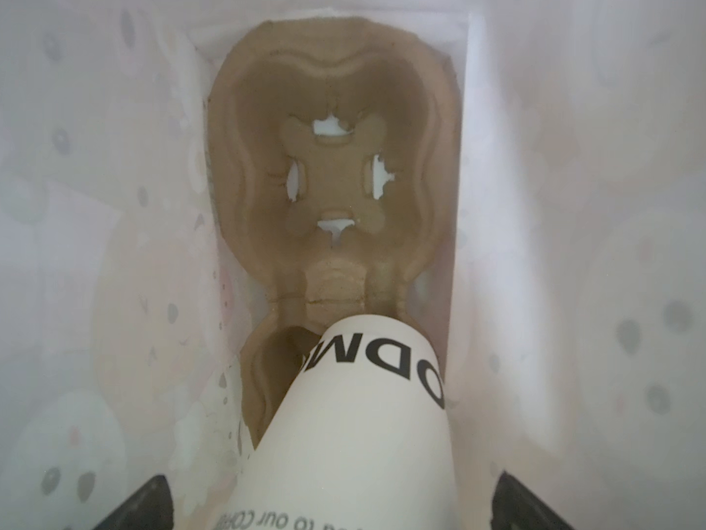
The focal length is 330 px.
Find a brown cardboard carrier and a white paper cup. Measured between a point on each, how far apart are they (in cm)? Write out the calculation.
Brown cardboard carrier: pixel (352, 69), depth: about 14.2 cm
White paper cup: pixel (342, 503), depth: about 8.0 cm
Offset in the image plane: about 13.9 cm
Depth offset = 14.2 - 8.0 = 6.2 cm
Straight-line distance = sqrt(offset in the image plane^2 + depth offset^2) = sqrt(13.9^2 + 6.2^2) = 15.2 cm
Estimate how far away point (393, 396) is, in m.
0.112
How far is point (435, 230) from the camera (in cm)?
16.3
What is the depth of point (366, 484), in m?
0.085
